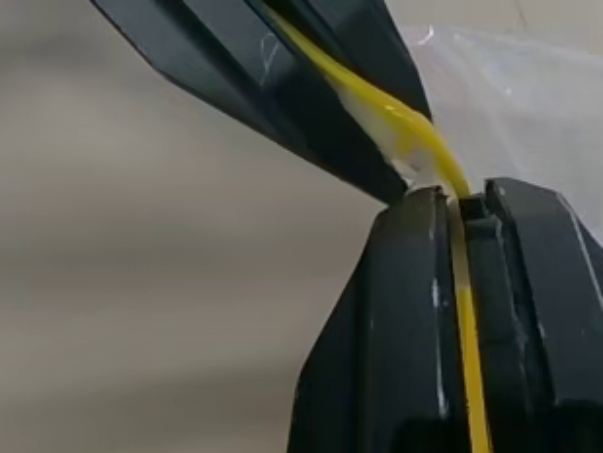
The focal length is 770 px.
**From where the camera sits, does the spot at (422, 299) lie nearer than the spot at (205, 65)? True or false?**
true

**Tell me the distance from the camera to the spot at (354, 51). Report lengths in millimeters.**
roughly 110 mm

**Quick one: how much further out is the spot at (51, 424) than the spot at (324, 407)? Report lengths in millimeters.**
roughly 86 mm

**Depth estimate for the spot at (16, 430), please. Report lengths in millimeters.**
roughly 149 mm

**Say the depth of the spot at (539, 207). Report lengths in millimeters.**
roughly 77 mm

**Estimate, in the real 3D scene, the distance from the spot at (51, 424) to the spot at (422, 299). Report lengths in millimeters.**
roughly 104 mm

